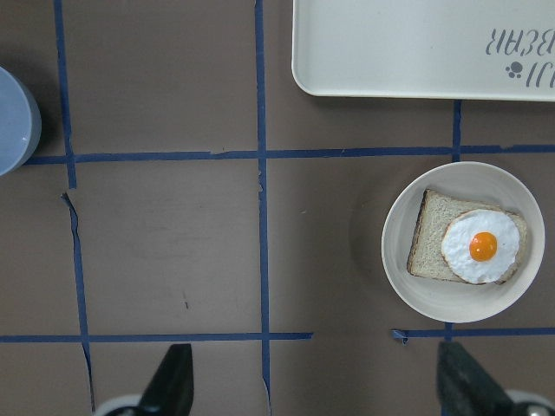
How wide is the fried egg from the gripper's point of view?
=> I'd put it at 0.095 metres.
